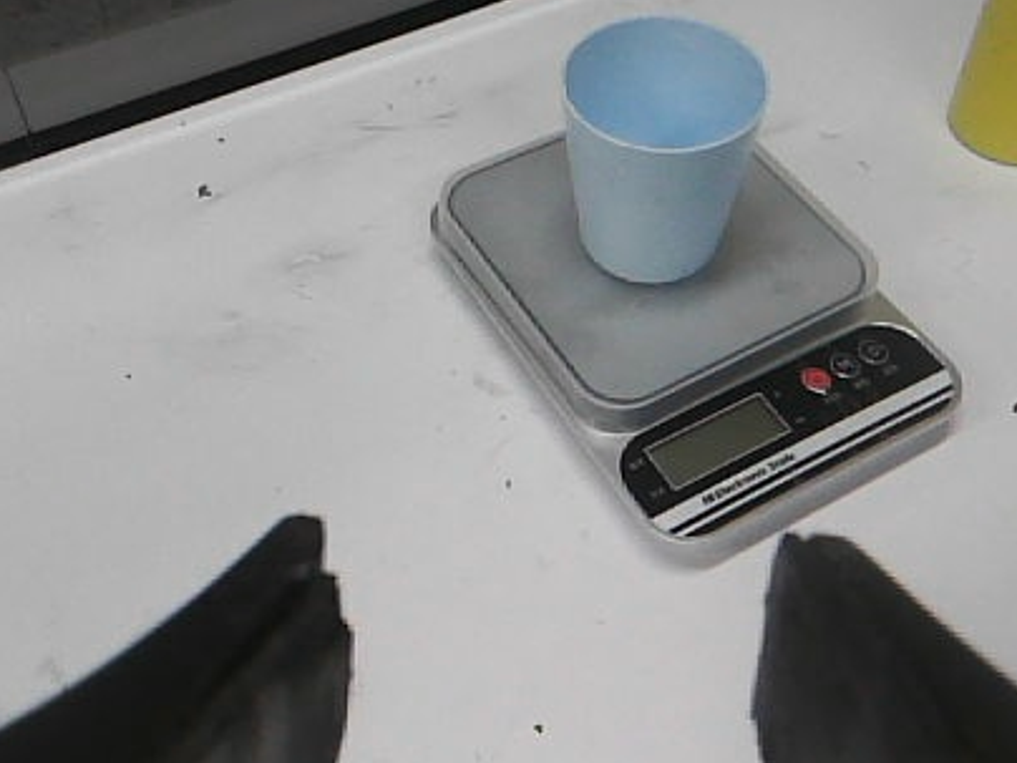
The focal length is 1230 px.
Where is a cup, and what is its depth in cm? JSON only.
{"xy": [665, 94], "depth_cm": 48.3}
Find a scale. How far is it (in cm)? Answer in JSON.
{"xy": [738, 394], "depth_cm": 47.6}
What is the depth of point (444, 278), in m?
0.545
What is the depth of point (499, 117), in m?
0.615
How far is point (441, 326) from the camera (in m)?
0.526
